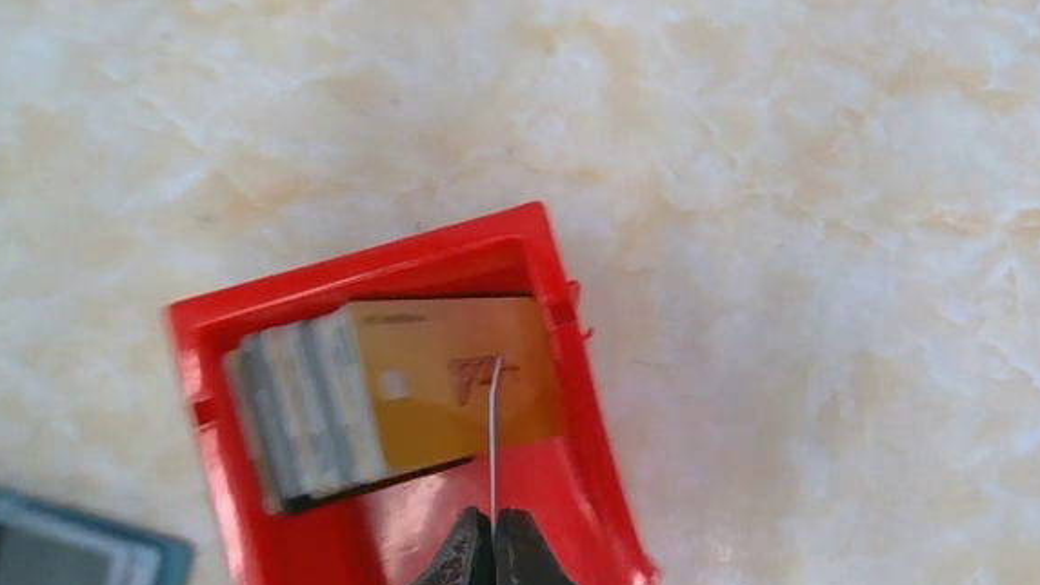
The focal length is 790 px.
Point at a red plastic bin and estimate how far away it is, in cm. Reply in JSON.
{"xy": [324, 560], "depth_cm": 27.2}
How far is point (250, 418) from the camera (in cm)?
24.2
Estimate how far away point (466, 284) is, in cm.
24.5
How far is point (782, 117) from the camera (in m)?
0.307
